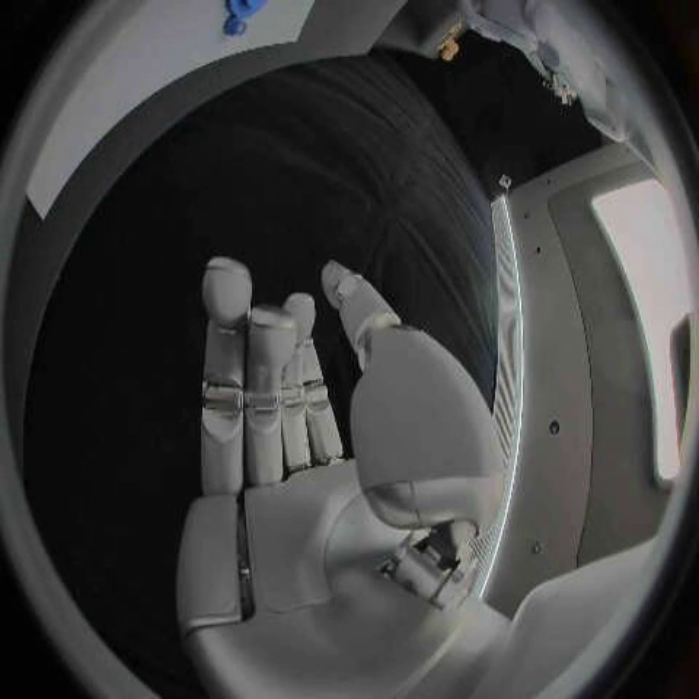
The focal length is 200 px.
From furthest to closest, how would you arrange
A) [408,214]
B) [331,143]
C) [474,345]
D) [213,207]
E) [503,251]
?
[503,251] > [474,345] > [408,214] > [331,143] > [213,207]

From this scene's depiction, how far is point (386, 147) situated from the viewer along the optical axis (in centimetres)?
88.8

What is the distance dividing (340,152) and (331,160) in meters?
0.081

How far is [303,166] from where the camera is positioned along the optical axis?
24.87 inches

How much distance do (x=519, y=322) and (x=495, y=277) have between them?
444 millimetres

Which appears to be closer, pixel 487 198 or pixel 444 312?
pixel 444 312

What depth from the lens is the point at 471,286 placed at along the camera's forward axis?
4.056 feet

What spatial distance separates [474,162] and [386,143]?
6.140ft

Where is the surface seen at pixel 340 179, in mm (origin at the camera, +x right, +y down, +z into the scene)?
(-15, -571, 714)

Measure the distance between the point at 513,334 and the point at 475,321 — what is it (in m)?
0.629

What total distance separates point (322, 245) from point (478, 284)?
132.3 cm

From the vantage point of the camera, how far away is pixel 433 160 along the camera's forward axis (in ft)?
3.795

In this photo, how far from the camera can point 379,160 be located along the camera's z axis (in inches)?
33.29

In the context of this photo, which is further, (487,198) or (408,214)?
(487,198)

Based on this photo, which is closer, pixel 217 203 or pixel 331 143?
pixel 217 203

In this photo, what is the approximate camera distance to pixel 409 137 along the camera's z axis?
103.2 centimetres

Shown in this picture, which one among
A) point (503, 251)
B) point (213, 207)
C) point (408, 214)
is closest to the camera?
point (213, 207)

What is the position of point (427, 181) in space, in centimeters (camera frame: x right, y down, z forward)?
(56.0, -90.2, 106.8)

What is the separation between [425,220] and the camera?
1.001 metres

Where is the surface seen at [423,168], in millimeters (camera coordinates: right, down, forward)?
(540, -988, 1062)

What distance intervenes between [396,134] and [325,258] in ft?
3.261

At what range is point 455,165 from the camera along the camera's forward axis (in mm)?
1383

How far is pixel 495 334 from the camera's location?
1.458m
